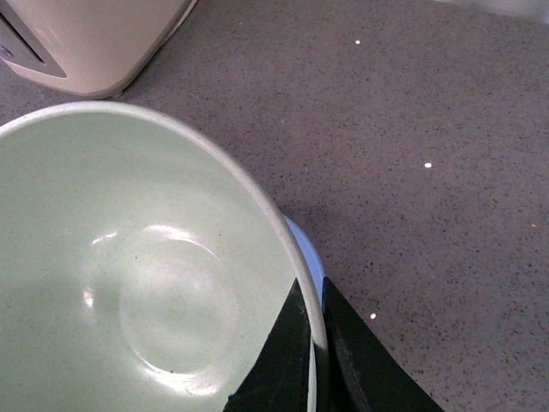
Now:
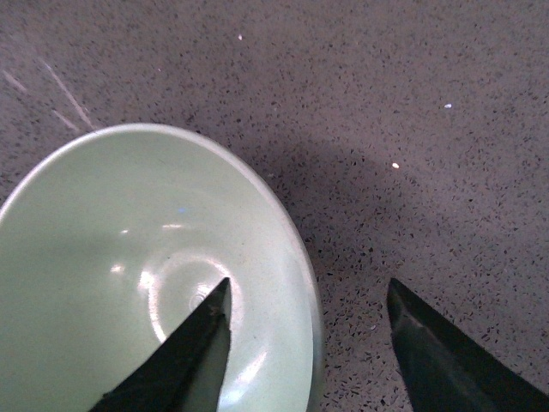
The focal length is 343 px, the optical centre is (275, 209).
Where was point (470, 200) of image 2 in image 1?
[444, 230]
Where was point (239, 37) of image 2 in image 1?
[282, 121]
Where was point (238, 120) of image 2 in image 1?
[281, 176]
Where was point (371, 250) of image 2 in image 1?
[371, 263]
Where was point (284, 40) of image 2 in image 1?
[312, 123]
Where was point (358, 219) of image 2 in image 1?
[362, 242]
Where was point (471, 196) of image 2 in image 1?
[444, 228]
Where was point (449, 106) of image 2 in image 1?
[429, 165]
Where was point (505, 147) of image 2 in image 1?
[470, 193]
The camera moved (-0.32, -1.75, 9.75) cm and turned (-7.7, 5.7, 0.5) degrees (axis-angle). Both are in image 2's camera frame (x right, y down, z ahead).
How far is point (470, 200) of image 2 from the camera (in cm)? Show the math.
In image 1: (444, 230)
Lens distortion: small
Without the rotation = (444, 230) rotated by (7.7, -5.7, -0.5) degrees = (404, 183)
Parallax in x = 404 - 470 = -66 px
Pixels from centre = 404 - 275 = 129 px
Depth = (focal length * move right - pixels from centre * move ahead) / parallax = (343 * (-0.32) - 129 * 9.75) / (-66) = (-109.76 - 1257.75) / (-66) = -1367.51 / (-66) = 20.7 cm
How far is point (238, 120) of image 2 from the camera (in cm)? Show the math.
In image 1: (281, 176)
Lens distortion: small
Without the rotation = (281, 176) rotated by (7.7, -5.7, -0.5) degrees = (246, 128)
Parallax in x = 246 - 238 = 8 px, too small to triangulate
Estimated depth: about 21.2 cm
